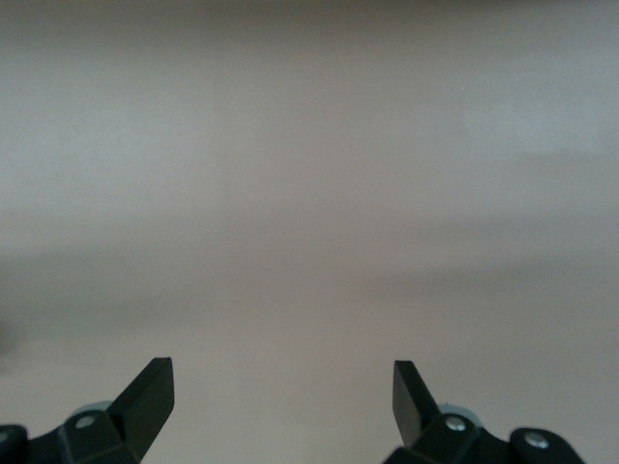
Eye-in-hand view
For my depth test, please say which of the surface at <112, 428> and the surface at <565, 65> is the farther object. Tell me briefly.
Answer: The surface at <565, 65>, I'd say.
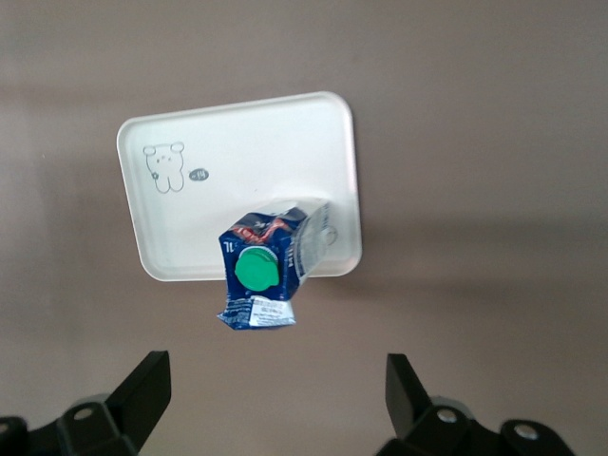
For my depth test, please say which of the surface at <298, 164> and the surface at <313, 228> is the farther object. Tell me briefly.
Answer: The surface at <298, 164>, I'd say.
